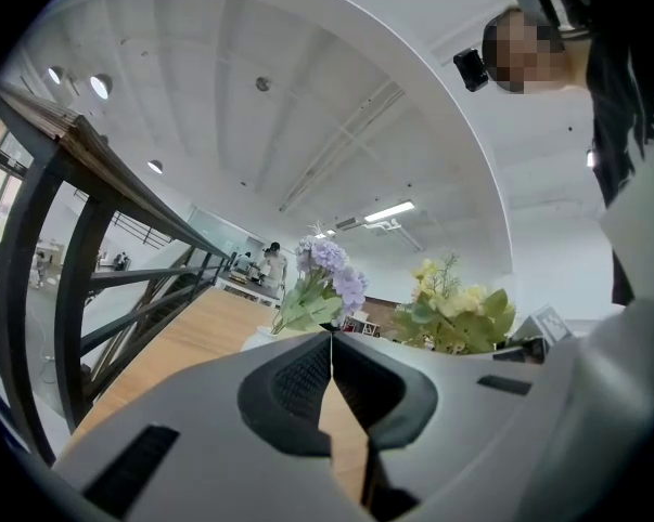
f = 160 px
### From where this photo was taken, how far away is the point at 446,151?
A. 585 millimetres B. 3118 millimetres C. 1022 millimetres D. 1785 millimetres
D. 1785 millimetres

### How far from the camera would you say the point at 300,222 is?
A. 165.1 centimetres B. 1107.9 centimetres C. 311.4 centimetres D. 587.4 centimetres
D. 587.4 centimetres

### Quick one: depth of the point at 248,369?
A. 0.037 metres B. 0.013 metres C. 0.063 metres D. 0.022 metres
C. 0.063 metres

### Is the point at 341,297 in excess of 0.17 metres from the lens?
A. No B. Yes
B. Yes

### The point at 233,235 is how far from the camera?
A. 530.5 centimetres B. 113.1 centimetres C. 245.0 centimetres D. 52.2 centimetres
A. 530.5 centimetres

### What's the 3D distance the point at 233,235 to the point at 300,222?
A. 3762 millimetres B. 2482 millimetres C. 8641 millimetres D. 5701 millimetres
B. 2482 millimetres

